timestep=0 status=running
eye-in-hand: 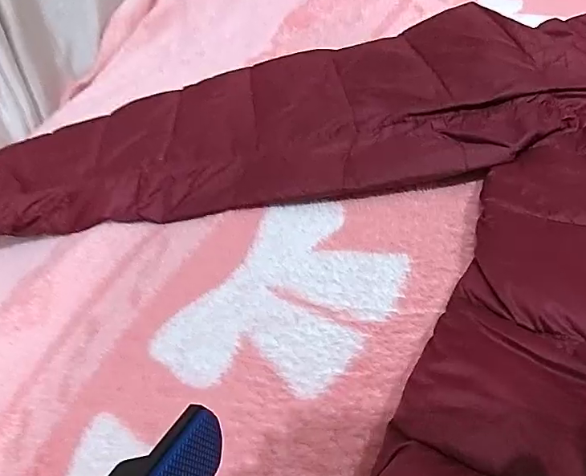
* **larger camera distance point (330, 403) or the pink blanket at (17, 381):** the pink blanket at (17, 381)
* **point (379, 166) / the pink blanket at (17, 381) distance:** 225 millimetres
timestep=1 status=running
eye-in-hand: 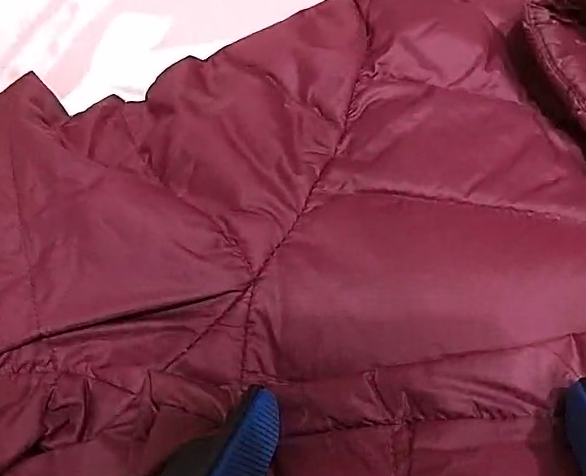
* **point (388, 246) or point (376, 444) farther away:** point (388, 246)
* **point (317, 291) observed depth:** 127 millimetres
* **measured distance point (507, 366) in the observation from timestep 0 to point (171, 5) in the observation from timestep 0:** 479 millimetres
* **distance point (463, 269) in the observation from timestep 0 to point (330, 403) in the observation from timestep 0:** 82 millimetres
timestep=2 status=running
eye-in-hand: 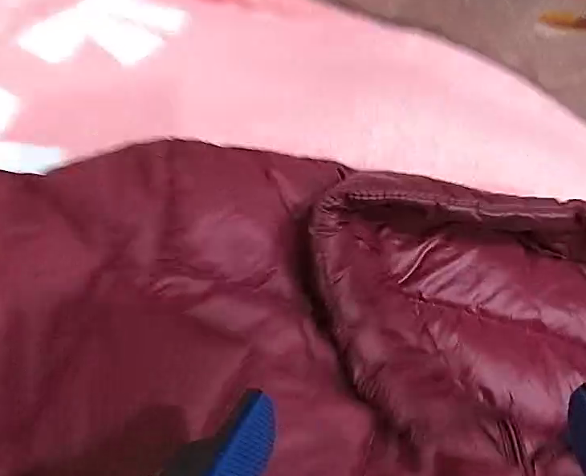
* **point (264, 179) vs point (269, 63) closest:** point (264, 179)
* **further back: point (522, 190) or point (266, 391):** point (522, 190)
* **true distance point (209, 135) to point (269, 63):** 76 millimetres
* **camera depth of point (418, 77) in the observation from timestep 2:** 317 millimetres
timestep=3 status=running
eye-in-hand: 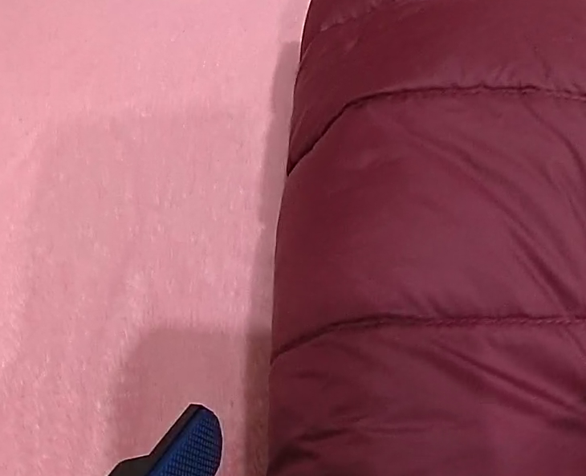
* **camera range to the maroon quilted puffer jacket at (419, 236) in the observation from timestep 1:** 133 millimetres
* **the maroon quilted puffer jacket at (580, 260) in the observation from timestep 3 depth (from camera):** 102 millimetres
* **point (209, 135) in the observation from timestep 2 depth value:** 264 millimetres
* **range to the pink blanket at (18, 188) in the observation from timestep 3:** 198 millimetres
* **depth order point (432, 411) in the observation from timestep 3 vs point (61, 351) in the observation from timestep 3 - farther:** point (61, 351) in the observation from timestep 3
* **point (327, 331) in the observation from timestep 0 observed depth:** 200 millimetres
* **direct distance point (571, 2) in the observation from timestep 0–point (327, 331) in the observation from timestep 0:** 390 millimetres
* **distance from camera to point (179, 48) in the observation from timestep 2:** 297 millimetres
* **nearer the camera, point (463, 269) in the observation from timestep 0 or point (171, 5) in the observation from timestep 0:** point (463, 269) in the observation from timestep 0
